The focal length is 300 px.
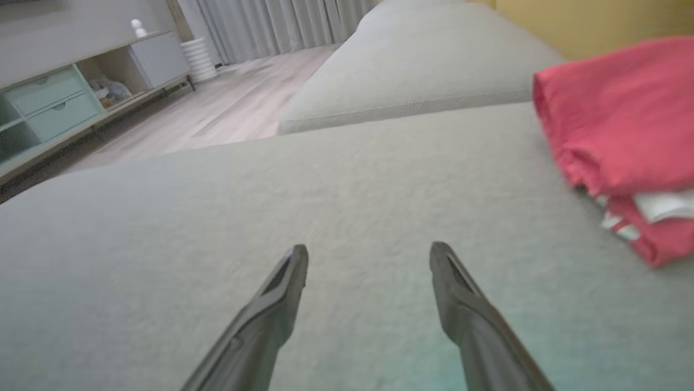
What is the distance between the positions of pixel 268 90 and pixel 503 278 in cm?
235.7

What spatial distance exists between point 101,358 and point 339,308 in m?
0.13

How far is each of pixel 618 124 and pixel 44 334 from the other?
1.232ft

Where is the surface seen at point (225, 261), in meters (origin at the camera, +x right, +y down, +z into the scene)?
(-0.077, 0.042, 0.193)

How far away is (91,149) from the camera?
203.4cm

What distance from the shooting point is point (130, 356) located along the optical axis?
15.3cm

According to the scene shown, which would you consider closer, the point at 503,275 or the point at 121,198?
the point at 503,275

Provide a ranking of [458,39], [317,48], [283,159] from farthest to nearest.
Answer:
[317,48] → [458,39] → [283,159]

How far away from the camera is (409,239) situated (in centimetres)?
17.2

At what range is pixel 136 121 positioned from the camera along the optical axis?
239.3cm

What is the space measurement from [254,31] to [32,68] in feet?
6.78

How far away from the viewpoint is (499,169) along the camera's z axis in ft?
0.70

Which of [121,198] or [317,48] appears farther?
[317,48]

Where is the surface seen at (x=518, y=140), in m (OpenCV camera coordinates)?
(0.138, -0.044, 0.241)

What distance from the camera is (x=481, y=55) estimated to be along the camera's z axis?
0.55 m

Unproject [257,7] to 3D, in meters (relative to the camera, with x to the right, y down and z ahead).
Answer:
(-0.927, -1.941, 3.385)

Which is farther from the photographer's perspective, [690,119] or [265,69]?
[265,69]

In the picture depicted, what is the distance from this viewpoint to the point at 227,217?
0.23m

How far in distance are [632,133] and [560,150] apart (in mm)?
41

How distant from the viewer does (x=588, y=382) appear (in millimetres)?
98

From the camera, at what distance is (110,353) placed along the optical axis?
0.516ft

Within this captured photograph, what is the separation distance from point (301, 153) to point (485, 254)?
0.684 feet

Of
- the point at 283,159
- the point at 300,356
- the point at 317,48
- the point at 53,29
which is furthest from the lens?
the point at 317,48
